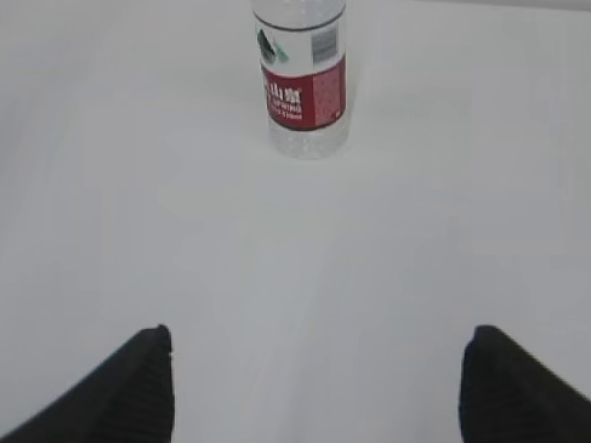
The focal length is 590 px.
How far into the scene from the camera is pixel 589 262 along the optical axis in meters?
0.396

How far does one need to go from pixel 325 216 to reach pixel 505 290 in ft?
0.444

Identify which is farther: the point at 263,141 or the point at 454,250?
the point at 263,141

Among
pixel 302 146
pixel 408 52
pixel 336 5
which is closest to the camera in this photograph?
pixel 336 5

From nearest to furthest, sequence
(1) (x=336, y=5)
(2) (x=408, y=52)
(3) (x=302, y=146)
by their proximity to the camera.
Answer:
(1) (x=336, y=5) < (3) (x=302, y=146) < (2) (x=408, y=52)

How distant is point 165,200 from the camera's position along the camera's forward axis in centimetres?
45.7

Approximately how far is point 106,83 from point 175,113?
0.265ft

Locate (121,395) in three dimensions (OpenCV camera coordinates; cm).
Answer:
(-2.7, 2.7, 9.3)

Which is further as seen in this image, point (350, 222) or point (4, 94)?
point (4, 94)

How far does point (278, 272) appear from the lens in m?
0.409

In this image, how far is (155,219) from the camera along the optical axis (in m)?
0.446

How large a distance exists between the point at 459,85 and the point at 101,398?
19.12 inches

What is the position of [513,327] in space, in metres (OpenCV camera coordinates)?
(0.137, 0.066, 0.371)

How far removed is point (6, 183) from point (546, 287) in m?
0.408

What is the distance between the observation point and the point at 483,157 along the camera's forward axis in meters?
0.464

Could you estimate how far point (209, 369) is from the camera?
0.368 meters

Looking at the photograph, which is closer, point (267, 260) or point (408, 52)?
point (267, 260)

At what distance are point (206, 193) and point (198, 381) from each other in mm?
152

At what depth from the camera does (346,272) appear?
1.330 ft

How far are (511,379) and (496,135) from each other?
41.6cm

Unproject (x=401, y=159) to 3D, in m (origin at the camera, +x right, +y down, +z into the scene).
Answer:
(0.084, -0.049, 0.470)

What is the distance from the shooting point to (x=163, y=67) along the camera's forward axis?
1.838ft

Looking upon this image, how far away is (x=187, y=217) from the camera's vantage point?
0.445 meters
